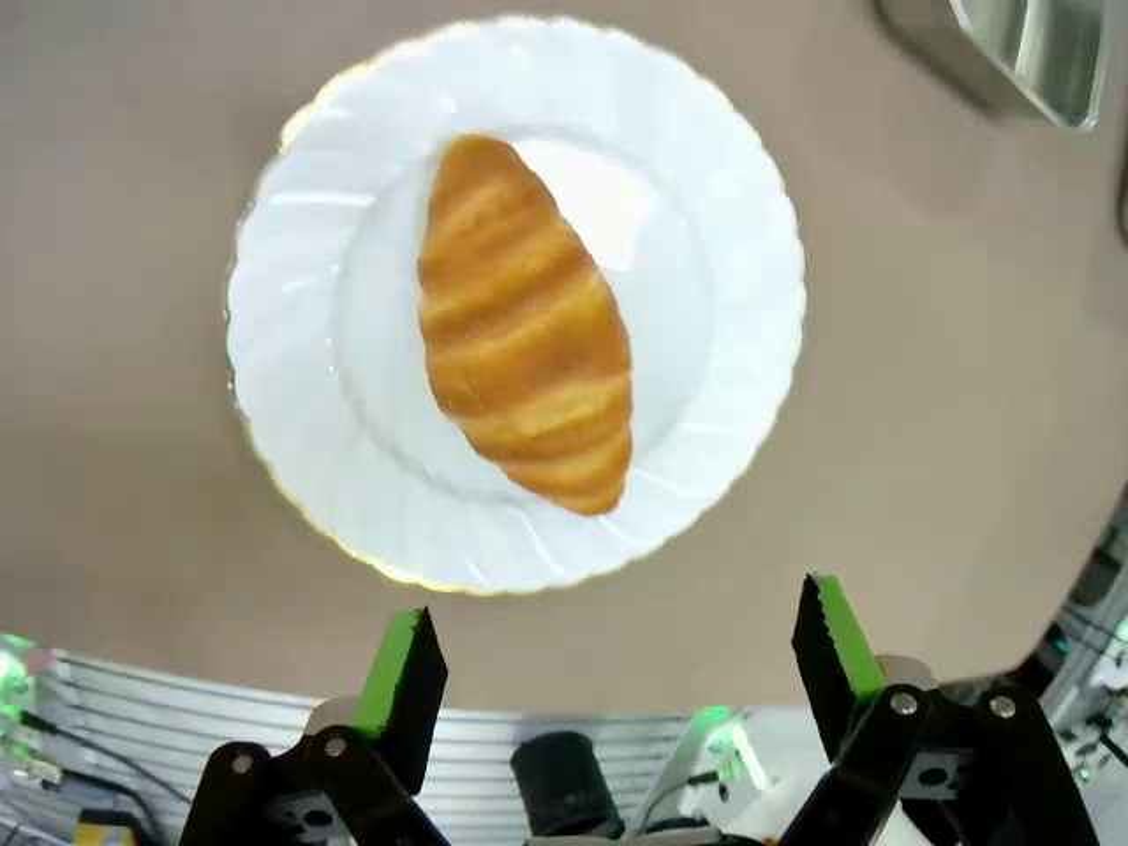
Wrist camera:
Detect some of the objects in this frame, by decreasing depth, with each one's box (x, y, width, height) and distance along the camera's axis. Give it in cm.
black cylinder: [511, 731, 113, 106]; 49.1 cm
white plate: [227, 18, 578, 574]; 22.7 cm
brown croissant: [418, 136, 215, 379]; 19.5 cm

